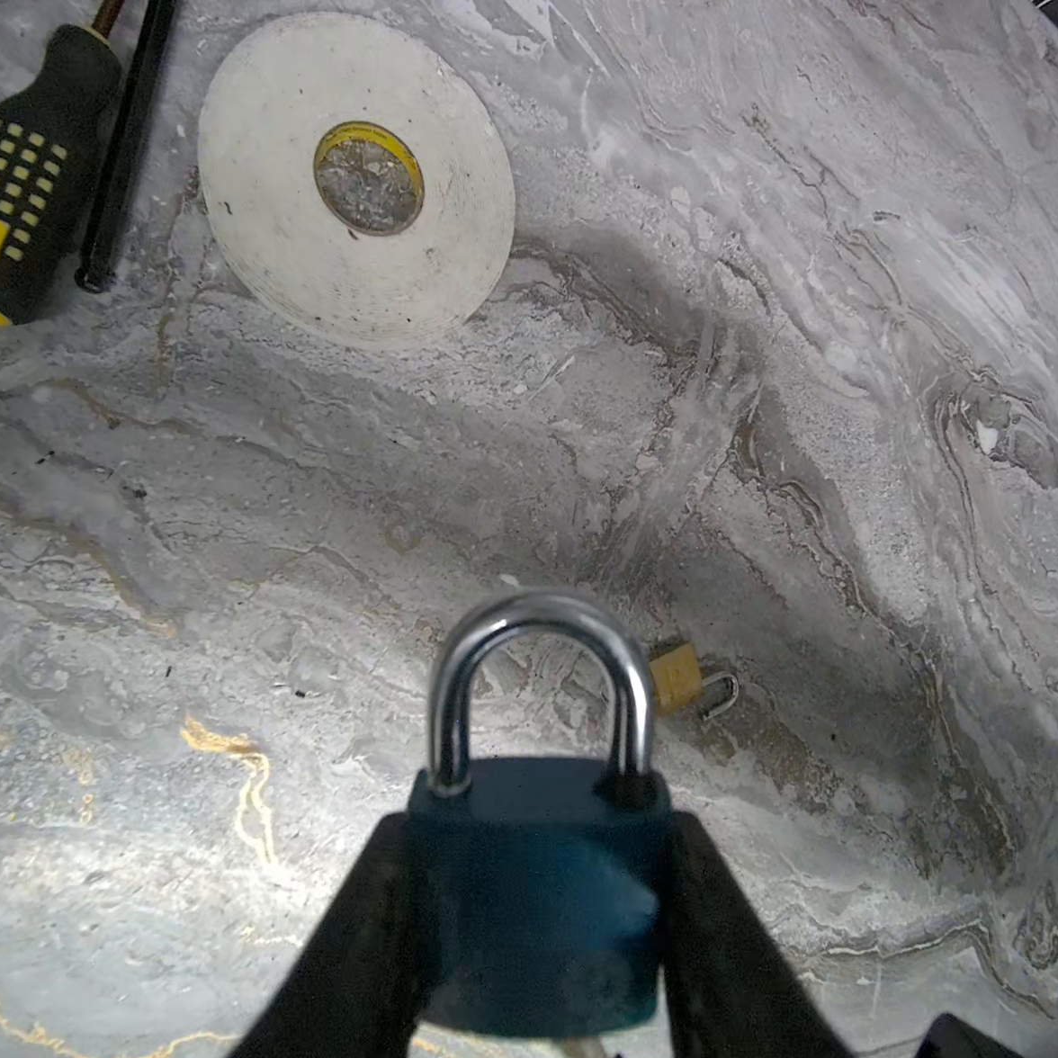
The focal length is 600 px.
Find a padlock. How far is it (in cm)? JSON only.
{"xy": [542, 838], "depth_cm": 7.9}
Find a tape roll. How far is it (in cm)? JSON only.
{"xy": [373, 256], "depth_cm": 23.2}
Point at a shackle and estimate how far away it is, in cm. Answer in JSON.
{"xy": [542, 609], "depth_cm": 8.1}
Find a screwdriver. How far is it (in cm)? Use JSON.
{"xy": [8, 222], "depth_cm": 17.4}
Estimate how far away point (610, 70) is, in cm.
29.0
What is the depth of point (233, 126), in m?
0.214
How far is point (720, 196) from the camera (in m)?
0.312
